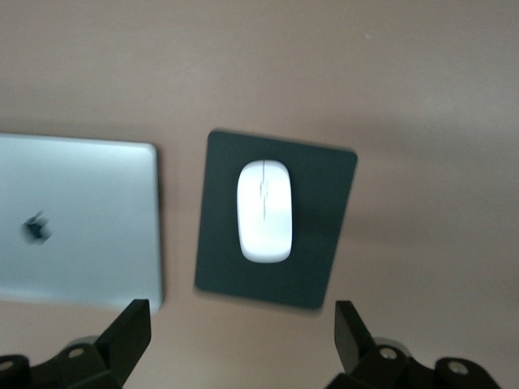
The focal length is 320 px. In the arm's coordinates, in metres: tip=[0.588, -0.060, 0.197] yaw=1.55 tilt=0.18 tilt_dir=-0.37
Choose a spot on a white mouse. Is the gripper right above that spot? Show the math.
White mouse: pixel (263, 196)
Going straight down, the gripper lands at: (261, 216)
Gap right in the image ≈ 0.003 m
Gap up in the image ≈ 0.020 m
Image right, in the arm's axes = (cos(yaw), sin(yaw)) = (cos(1.55), sin(1.55)) = (0.021, 1.000)
Image up, in the arm's axes = (-sin(yaw), cos(yaw)) = (-1.000, 0.021)
Move = gap right * image right + gap up * image up = 0.003 * (0.021, 1.000) + 0.020 * (-1.000, 0.021) = (-0.020, 0.003) m
New position = tip + move = (0.588, -0.060) + (-0.020, 0.003) = (0.568, -0.057) m
Length of the move = sqrt((-0.020)^2 + 0.003^2) = 0.02022 m
Lined up (within 0.02 m)? 0.02022 >= 0.02, so no
